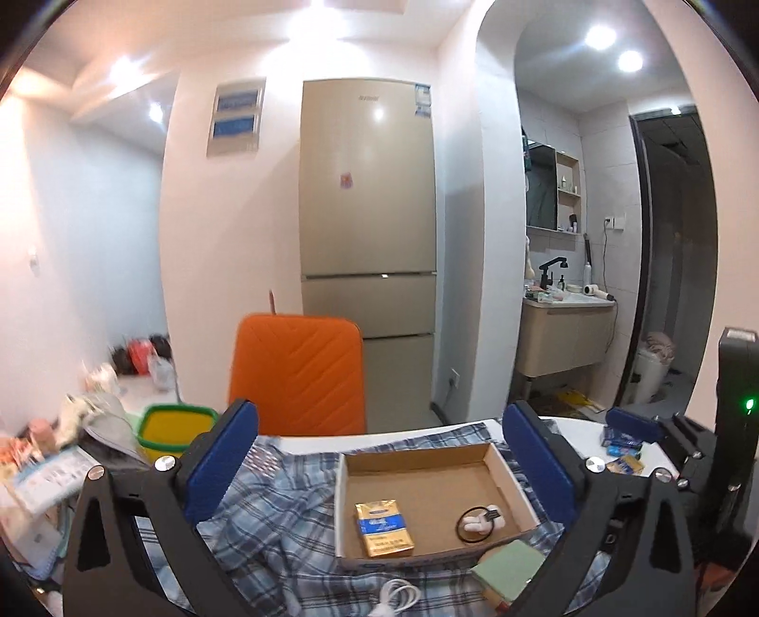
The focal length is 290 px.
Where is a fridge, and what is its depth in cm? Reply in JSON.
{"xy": [367, 161], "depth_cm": 96.4}
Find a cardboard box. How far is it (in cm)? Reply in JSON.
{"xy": [433, 485], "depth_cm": 37.7}
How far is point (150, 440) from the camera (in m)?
0.321
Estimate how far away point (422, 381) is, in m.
1.214
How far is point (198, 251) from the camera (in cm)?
138.3
